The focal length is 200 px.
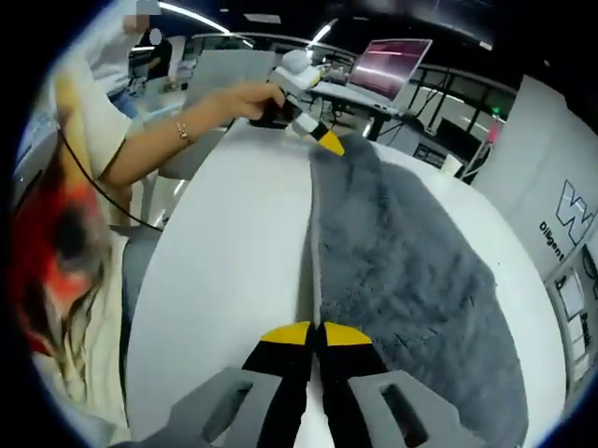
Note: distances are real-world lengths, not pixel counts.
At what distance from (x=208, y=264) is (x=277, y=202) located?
11.1 cm

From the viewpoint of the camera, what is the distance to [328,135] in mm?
265

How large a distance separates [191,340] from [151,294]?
5.1 centimetres

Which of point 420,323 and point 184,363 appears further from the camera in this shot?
point 420,323

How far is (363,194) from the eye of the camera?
0.273 meters

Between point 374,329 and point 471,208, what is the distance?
58.9 centimetres

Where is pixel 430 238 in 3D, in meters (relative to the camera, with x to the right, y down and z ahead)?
(0.170, 0.008, 0.244)

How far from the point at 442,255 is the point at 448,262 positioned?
0.014 meters

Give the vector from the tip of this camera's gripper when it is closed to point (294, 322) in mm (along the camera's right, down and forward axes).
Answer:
(-23, 12, 9)

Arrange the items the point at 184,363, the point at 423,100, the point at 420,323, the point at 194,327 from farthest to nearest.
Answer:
the point at 423,100, the point at 420,323, the point at 194,327, the point at 184,363

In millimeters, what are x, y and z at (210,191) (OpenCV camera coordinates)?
(-119, -49, 213)

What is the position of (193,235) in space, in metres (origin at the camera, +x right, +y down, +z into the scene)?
(-0.110, 0.003, 0.165)

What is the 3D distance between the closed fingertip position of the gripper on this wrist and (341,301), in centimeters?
2.6

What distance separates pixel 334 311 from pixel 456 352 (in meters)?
0.141

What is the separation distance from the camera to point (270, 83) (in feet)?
0.803

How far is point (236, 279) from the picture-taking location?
0.149 metres

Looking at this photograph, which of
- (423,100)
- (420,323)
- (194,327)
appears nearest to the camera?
(194,327)

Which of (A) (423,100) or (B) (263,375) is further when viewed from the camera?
(A) (423,100)

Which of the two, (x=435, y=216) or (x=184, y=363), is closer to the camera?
(x=184, y=363)

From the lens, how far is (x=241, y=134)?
1.165 ft

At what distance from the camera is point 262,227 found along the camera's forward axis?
19.5cm

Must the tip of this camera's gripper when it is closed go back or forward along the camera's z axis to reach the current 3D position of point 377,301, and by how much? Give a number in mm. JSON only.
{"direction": "forward", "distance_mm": 27}

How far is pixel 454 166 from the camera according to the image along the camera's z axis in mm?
558

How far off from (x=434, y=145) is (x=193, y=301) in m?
2.446

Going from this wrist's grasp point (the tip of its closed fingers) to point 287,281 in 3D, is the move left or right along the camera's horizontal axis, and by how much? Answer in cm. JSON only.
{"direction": "left", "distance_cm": 3.0}

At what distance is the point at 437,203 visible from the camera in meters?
0.332

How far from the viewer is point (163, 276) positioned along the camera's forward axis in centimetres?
12.8
